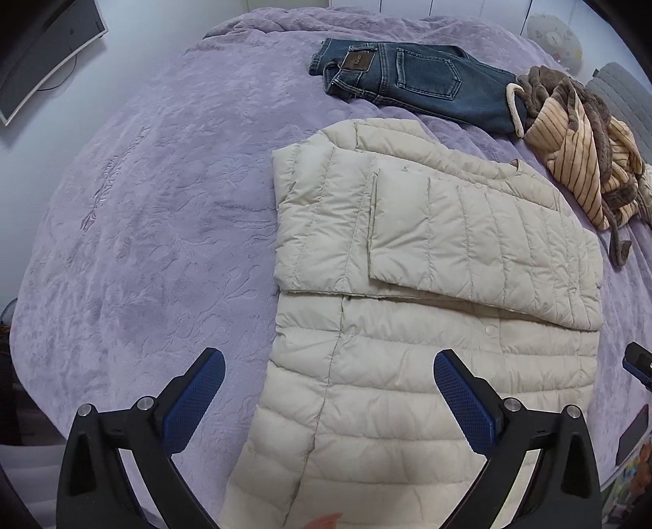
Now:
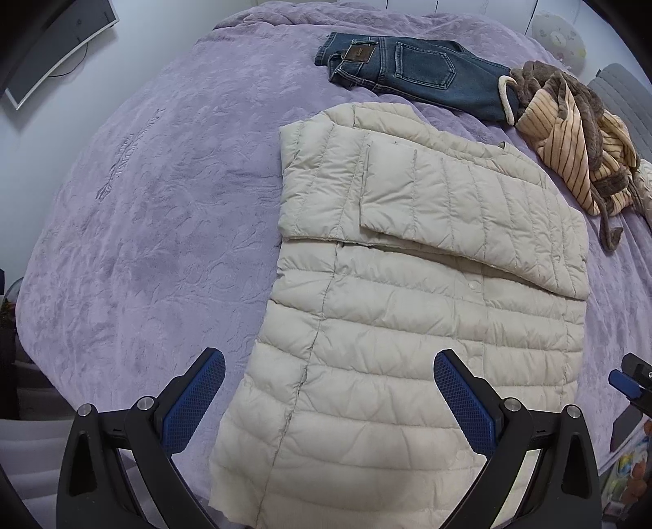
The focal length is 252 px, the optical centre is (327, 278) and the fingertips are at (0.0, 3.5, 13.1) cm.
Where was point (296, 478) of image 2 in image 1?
out of view
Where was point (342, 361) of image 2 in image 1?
[352, 429]
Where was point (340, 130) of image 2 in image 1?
[342, 155]
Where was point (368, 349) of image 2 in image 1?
[379, 415]
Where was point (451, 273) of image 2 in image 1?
[468, 321]
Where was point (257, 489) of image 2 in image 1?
out of view
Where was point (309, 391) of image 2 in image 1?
[318, 459]
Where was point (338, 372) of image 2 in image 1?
[348, 440]
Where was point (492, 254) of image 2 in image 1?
[511, 299]
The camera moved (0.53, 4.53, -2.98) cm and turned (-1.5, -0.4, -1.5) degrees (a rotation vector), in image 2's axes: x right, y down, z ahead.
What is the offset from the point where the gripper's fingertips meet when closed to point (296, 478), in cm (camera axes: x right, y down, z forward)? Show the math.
Match in image 1: out of view, so can't triangulate
Estimated depth: about 16.1 cm
Right of the camera: about -2.7 cm
Down from the camera: about 16.8 cm
From the fingertips = (right, down, depth) - fingertips = (-2.7, 16.8, 16.1) - (0.0, 3.5, 13.1) = (-2.7, 13.3, 3.0) cm
Between the fingers? no
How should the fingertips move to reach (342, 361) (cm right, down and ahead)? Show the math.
Match in image 1: (352, 429)
Lens distortion: too large to triangulate
Estimated depth: about 20.5 cm
Right of the camera: about 1.2 cm
Down from the camera: about 7.1 cm
From the fingertips = (right, down, depth) - fingertips = (1.2, 7.1, 20.5) - (0.0, 3.5, 13.1) = (1.2, 3.6, 7.4) cm
Between the fingers? no
